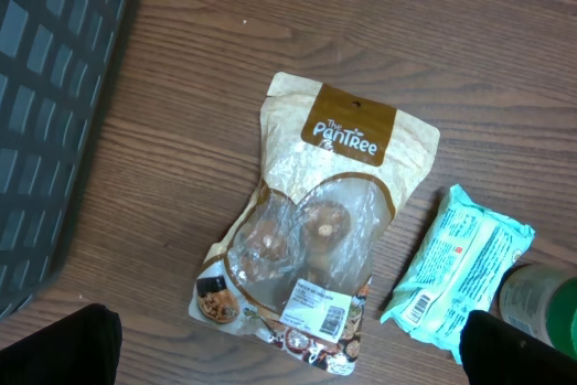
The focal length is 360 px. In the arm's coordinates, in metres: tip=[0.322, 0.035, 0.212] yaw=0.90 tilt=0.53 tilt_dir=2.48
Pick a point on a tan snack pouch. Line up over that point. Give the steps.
Tan snack pouch: at (348, 149)
Where the gripper would land: (286, 260)
Offset right in the picture: about 0.049 m
Offset up in the picture: about 0.088 m
Picture right, in the arm's axes = (cos(yaw), sin(yaw)) = (cos(0.90), sin(0.90)) = (0.622, 0.783)
Picture up, in the arm's axes = (-sin(yaw), cos(yaw)) = (-0.783, 0.622)
Move = offset right * picture right + offset up * picture up = 0.049 * (0.622, 0.783) + 0.088 * (-0.783, 0.622) = (-0.038, 0.093) m
New position = tip + move = (0.322, 0.035) + (-0.038, 0.093) = (0.284, 0.128) m
Length of the move = sqrt((-0.038)^2 + 0.093^2) = 0.100 m
Lined up before the move (within 0.02 m)? 0.100 >= 0.02, so no
